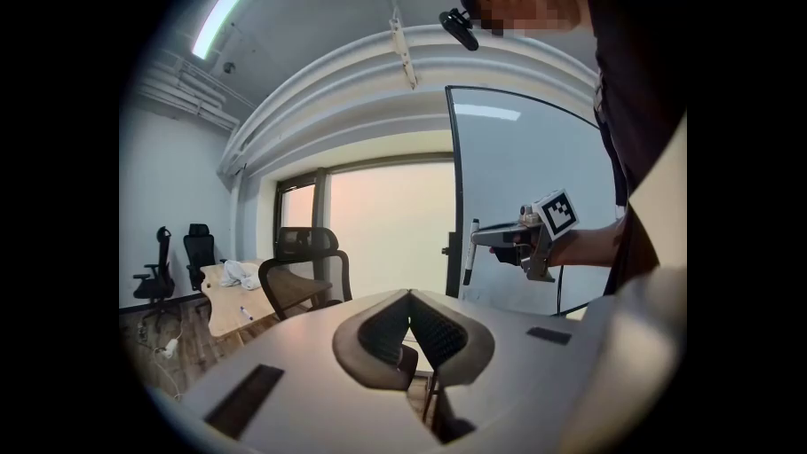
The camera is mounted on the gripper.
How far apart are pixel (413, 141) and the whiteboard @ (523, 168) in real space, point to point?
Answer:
29.6in
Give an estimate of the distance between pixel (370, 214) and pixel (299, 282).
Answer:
30.8in
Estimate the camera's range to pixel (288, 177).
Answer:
53.3in
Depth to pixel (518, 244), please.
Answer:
7.5in
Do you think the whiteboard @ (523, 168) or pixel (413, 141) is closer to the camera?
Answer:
The whiteboard @ (523, 168)
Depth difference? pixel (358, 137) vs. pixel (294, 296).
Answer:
14.0in
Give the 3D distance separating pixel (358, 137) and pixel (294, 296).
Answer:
42.5in
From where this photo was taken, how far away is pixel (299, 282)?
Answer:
21.4in
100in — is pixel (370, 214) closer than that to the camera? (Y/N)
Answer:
Y
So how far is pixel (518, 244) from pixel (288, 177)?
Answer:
85.3in
